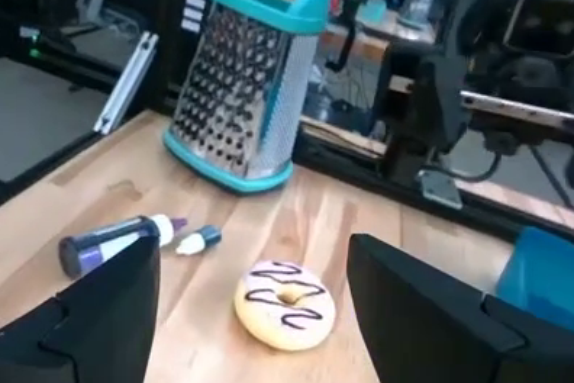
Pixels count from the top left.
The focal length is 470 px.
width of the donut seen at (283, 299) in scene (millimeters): 80
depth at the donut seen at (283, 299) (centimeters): 38.2
